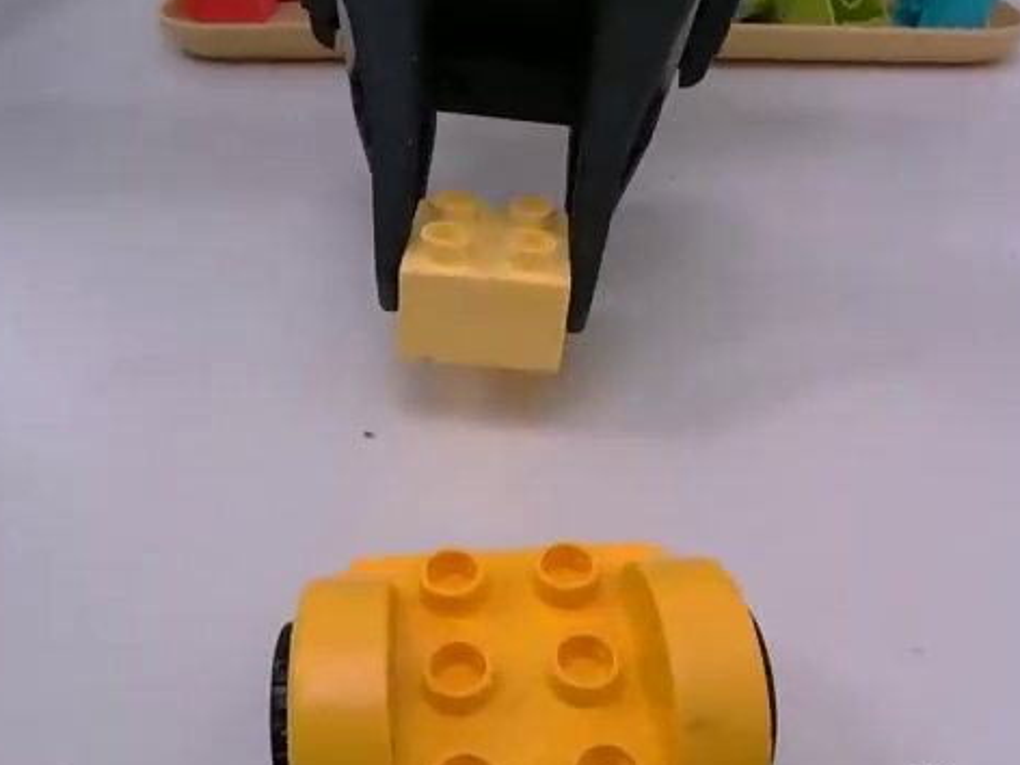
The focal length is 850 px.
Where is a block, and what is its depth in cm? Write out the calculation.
Position in the image: (485, 273)
Edge pixels: (400, 275), (568, 287)
Apparent size = √((568 − 400)² + (287 − 275)²) = 168 px
Physical size ≈ 3.2 cm
Distance = focal length × physical size ÷ apparent size = 850 × 3.2 ÷ 168 = 16.2 cm
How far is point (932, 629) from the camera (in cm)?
14.2
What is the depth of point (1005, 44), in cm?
35.5
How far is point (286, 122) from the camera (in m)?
0.31
